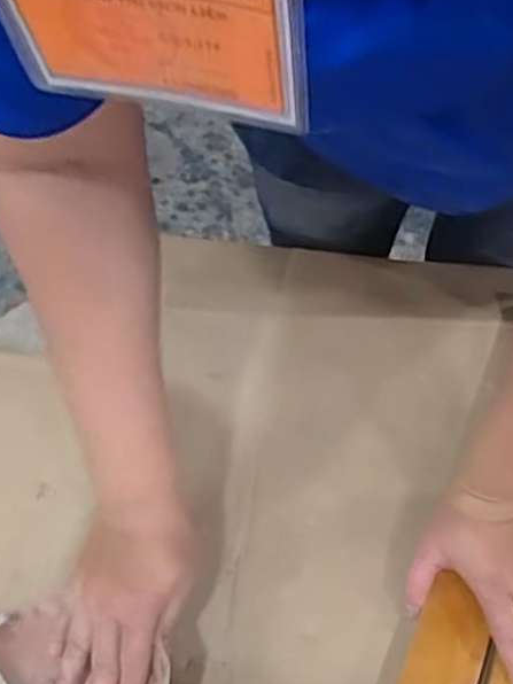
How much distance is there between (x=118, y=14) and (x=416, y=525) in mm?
406

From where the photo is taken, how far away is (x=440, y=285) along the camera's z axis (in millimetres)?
704

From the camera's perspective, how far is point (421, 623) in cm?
49.7

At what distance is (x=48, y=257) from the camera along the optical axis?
1.508ft

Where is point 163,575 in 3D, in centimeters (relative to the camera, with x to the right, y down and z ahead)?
(-6.2, 15.6, 49.3)

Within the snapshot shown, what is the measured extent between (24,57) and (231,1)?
86 millimetres

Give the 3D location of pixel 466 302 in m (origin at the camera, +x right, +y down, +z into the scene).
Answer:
(0.188, -0.034, 0.671)

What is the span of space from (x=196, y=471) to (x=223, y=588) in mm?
96

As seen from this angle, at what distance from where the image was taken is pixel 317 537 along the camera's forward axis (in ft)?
1.848

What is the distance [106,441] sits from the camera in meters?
0.493

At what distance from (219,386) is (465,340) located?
8.23 inches

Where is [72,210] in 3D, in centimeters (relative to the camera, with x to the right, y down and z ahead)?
(-9.7, -6.7, 44.6)

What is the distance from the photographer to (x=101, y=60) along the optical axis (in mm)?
292

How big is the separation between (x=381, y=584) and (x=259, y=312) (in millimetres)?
259

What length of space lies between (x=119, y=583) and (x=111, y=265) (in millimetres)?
203

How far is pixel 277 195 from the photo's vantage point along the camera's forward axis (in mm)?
767

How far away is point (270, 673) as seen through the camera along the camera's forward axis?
1.713 ft

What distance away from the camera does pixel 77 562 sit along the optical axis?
0.518 metres

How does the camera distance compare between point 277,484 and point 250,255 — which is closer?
point 277,484
